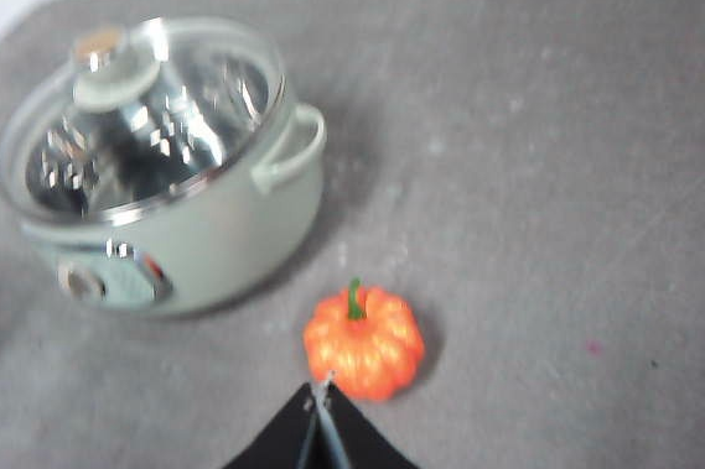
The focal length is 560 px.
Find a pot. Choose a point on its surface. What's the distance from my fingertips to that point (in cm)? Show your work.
Where the fingertips would meet: at (317, 396), depth ≈ 13.4 cm
Pot: at (179, 260), depth ≈ 39.8 cm
Ahead = object depth - fingertip depth = 39.8 - 13.4 = 26.4 cm
Right of the fingertips ≈ -9.9 cm
Down from the fingertips ≈ -4.6 cm
Straight-line distance = sqrt(ahead^2 + right^2 + down^2) = sqrt(26.4^2 + (-9.9)^2 + (-4.6)^2) = 28.6 cm
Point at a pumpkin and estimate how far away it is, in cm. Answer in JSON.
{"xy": [364, 340], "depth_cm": 36.7}
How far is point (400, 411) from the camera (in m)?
0.389
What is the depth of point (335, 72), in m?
0.631
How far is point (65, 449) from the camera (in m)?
0.434
